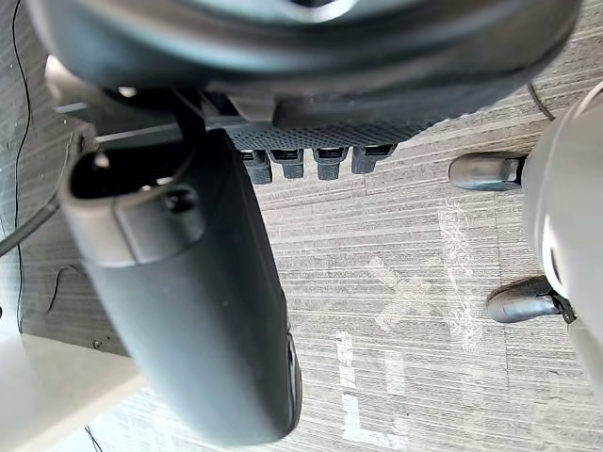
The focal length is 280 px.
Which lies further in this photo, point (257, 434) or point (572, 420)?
point (572, 420)

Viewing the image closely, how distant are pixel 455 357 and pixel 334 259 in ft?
1.119

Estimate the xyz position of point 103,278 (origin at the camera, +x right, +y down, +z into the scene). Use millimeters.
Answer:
(-32, 8, 45)

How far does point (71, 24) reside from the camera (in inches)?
1.48

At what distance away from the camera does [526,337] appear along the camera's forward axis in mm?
564

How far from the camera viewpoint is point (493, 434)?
613 millimetres

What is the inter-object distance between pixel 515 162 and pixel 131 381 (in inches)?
50.47

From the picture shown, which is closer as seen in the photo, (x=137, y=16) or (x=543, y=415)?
(x=137, y=16)

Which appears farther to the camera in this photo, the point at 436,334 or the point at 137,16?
the point at 436,334

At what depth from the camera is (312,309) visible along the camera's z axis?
770mm

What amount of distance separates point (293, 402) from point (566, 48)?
0.687 metres

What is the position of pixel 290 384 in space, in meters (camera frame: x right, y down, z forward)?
(-0.004, 0.044, 0.081)

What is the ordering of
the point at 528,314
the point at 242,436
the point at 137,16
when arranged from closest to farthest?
the point at 137,16 → the point at 242,436 → the point at 528,314

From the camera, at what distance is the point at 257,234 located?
6.3cm

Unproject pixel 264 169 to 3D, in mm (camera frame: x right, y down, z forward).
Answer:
(-20, -29, 139)

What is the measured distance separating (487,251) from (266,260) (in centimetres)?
63.2

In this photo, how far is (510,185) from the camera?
516 millimetres

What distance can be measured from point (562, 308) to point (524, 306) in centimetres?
5.7

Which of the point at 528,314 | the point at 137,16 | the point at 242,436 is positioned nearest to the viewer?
the point at 137,16

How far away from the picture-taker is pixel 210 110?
0.202 ft

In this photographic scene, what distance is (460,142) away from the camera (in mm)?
564

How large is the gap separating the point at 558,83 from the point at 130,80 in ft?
2.204

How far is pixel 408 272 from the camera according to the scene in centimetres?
64.7
